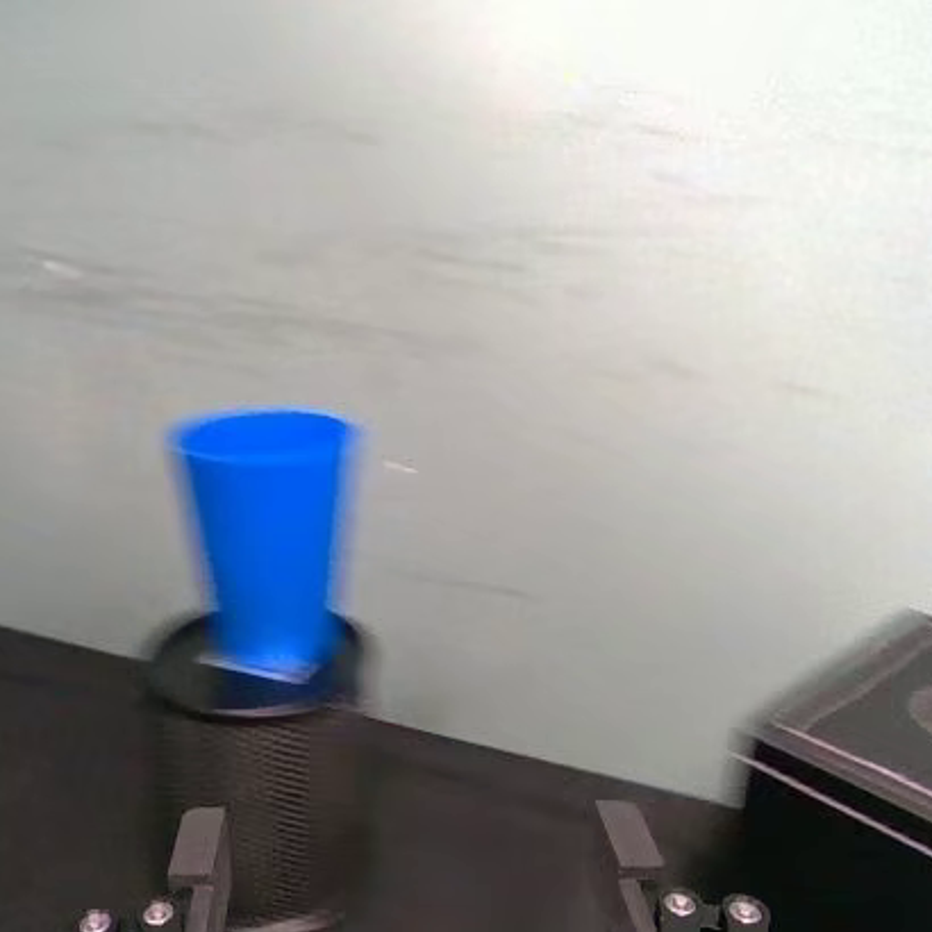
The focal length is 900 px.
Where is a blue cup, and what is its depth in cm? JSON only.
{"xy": [269, 539], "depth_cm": 29.1}
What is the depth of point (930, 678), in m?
0.307
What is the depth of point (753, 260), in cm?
52.9
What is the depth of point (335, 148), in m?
0.621
